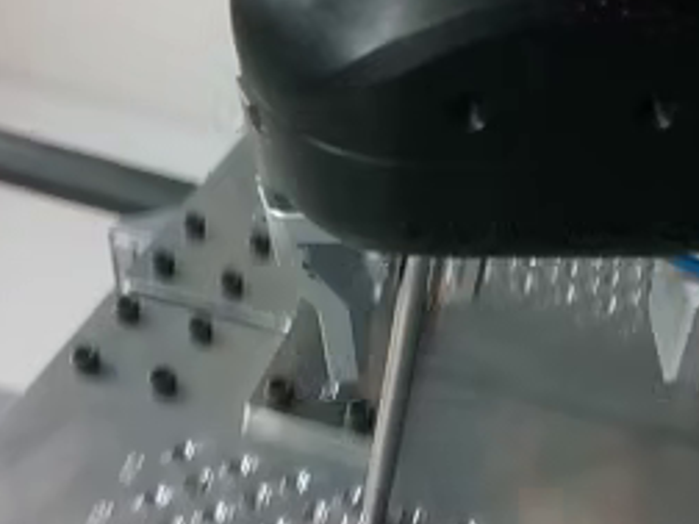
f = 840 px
Q: Can you tell me which is farther away, the spot at pixel [644, 511] or the spot at pixel [411, 364]?
1: the spot at pixel [411, 364] 2: the spot at pixel [644, 511]
A: 2
Q: Of the spot at pixel [34, 464] and the thin metal post @ [392, 414], which sits deeper in the scene?
1: the thin metal post @ [392, 414] 2: the spot at pixel [34, 464]
A: 2
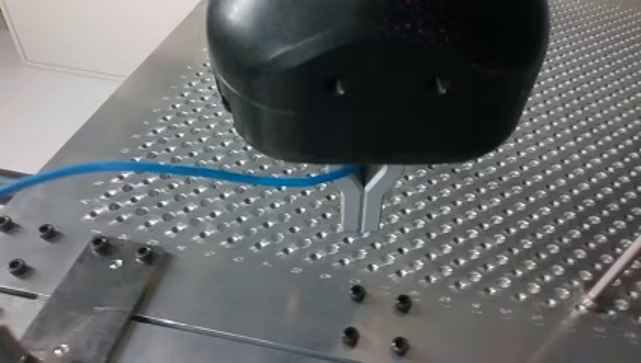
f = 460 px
Q: Can you tell me which is farther away, the spot at pixel [40, 91] or the spot at pixel [99, 201]?
1: the spot at pixel [99, 201] 2: the spot at pixel [40, 91]
A: 2
Q: Of the spot at pixel [576, 197] and the spot at pixel [294, 238], which sits deeper in the scene?
1: the spot at pixel [294, 238] 2: the spot at pixel [576, 197]
A: 2
